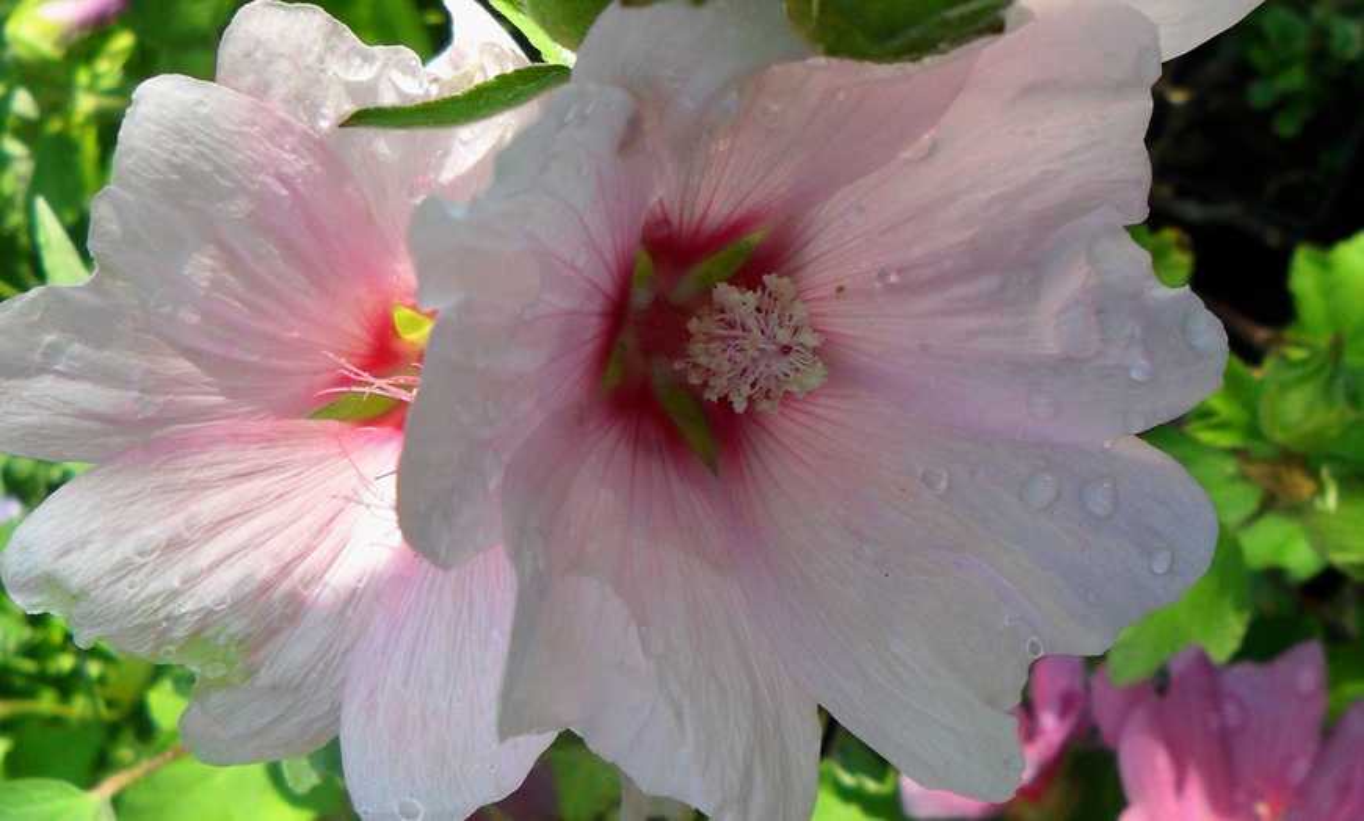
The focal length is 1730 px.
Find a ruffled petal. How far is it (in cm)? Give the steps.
Location: (946, 569)
Opposite edges: (734, 560), (1200, 574)
Size in the image = sqrt((1200 - 734)^2 + (574 - 560)^2) = 466 px
Actual size: about 4.1 cm
Distance = focal length * actual size / size in the image = 1730 * 4.1 / 466 = 15.2 cm
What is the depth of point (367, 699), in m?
0.15
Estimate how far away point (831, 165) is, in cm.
14.7
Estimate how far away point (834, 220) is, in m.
0.15
